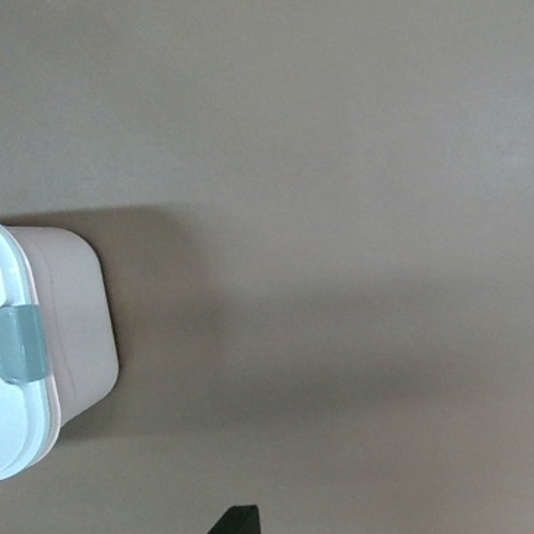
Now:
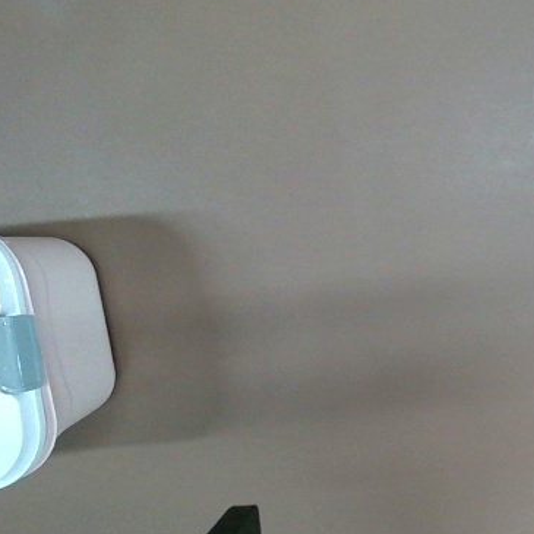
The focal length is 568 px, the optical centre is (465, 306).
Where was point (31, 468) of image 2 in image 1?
[35, 459]
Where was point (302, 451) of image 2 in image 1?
[304, 445]
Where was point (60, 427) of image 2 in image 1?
[64, 418]
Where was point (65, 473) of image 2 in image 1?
[67, 464]
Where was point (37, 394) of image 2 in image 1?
[41, 384]
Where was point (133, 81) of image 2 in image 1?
[140, 71]
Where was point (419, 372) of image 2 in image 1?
[423, 368]
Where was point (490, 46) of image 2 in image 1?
[499, 40]
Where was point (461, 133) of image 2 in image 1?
[469, 128]
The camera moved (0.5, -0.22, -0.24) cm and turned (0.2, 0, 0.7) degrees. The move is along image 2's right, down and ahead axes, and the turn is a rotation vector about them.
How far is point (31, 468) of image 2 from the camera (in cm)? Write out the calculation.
Same point in image 1: (35, 459)
Lens distortion: too large to triangulate
Estimated depth ≈ 51.6 cm
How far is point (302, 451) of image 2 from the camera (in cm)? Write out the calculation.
Same point in image 1: (304, 445)
Lens distortion: small
Corrected for the turn = (304, 445) rotated by (-0.2, 0, -0.7) degrees = (306, 449)
Shift in x = 306 - 302 = 4 px, too small to triangulate
Estimated depth ≈ 65.5 cm
